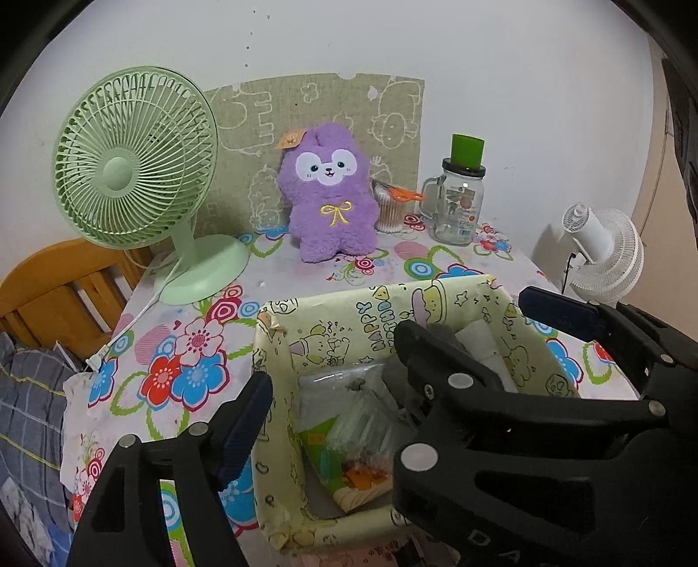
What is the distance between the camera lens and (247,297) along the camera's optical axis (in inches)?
13.35

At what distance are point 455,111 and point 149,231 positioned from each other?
53.9 centimetres

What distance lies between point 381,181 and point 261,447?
47.9 centimetres

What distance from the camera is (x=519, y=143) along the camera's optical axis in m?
0.444

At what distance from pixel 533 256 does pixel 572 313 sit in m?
0.756

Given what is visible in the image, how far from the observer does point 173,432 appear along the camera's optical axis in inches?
7.75

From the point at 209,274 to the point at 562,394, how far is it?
42.1cm

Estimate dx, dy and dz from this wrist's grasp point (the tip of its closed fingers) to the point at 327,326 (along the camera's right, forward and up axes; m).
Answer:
(-0.018, 0.070, 0.019)

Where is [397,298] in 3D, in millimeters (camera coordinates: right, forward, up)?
(34, 201, 5)

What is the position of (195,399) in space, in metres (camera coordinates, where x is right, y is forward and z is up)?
(-0.159, 0.227, -0.096)

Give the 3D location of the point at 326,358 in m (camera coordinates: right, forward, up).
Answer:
(-0.022, 0.223, -0.046)

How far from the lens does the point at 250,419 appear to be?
0.278 ft

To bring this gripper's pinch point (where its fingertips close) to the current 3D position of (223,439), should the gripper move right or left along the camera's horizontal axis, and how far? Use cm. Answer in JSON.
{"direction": "left", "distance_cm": 3.9}

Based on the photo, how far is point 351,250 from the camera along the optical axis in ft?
1.288

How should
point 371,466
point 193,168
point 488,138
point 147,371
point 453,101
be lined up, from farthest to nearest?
point 488,138, point 453,101, point 147,371, point 193,168, point 371,466

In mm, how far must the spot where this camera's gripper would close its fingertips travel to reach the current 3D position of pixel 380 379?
71

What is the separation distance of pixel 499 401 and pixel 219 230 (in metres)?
0.525

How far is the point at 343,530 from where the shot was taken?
82 millimetres

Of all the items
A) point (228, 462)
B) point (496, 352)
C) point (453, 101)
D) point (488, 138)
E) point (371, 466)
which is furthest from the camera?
point (488, 138)

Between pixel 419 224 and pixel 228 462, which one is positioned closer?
pixel 228 462

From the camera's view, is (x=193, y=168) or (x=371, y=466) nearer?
(x=371, y=466)

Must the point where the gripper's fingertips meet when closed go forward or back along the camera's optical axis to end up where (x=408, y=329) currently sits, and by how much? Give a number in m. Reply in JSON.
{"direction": "back", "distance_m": 0.030}

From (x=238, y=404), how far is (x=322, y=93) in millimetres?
457

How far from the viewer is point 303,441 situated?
0.579ft

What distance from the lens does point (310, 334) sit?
0.203m

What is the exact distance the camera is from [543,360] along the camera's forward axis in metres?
0.150

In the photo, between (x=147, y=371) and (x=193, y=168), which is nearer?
(x=193, y=168)
